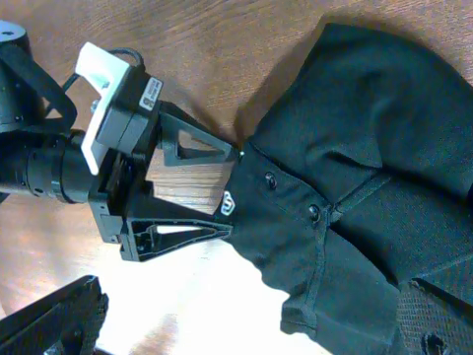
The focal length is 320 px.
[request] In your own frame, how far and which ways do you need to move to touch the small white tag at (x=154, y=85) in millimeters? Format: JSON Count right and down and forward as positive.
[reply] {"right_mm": -63, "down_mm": -39, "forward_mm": 138}
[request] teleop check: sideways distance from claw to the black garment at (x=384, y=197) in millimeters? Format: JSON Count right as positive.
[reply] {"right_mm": 82}
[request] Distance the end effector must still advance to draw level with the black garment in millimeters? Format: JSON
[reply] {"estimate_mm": 102}
